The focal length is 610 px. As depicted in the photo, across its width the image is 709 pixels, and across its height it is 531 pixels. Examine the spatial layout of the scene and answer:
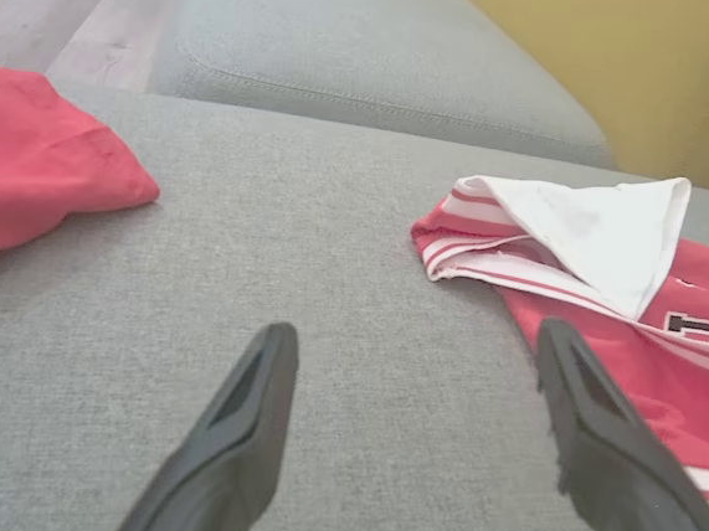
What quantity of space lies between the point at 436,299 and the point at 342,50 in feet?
1.455

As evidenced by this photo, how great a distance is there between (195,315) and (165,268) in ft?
0.102

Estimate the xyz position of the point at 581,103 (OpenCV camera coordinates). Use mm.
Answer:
(324, -232, 836)

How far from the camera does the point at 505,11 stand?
1090mm

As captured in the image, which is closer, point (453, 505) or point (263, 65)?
point (453, 505)

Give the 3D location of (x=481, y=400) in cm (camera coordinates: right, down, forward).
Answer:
(5.2, 5.6, 25.1)

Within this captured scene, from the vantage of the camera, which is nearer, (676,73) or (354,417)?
(354,417)

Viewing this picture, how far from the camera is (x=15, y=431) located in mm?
203

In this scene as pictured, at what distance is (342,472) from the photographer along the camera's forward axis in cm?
21.5

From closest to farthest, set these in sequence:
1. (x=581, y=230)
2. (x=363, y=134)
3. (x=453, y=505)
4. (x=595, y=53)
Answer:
(x=453, y=505) → (x=581, y=230) → (x=363, y=134) → (x=595, y=53)

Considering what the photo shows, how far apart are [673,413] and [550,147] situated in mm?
503

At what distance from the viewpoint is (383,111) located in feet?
2.063

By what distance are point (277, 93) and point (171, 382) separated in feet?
1.432

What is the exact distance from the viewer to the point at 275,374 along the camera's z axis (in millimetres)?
90

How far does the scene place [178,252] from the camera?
28.2 cm

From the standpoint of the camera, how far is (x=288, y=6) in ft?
2.371

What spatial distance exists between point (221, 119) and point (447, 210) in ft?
0.616

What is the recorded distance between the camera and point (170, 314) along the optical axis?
25.2 cm

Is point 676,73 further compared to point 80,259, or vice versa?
point 676,73

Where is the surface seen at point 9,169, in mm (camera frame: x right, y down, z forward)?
(-139, -39, 255)

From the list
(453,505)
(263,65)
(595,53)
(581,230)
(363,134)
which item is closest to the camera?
(453,505)

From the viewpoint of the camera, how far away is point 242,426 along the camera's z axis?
80mm

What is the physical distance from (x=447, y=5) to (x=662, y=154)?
437 mm
